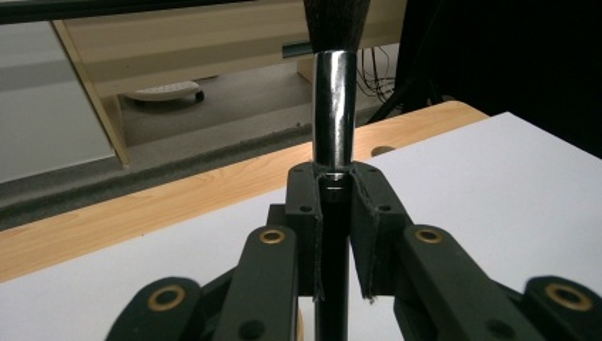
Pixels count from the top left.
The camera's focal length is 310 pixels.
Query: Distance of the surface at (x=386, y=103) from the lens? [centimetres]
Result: Close to 150.8 cm.
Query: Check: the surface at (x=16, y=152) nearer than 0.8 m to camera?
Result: no
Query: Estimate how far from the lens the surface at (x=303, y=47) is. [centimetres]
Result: Depth: 145.4 cm.
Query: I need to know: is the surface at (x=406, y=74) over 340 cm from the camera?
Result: no
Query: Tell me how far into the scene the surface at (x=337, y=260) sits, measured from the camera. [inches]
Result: Looks like 3.6 in.
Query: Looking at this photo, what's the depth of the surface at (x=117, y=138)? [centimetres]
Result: Looks like 129.1 cm.
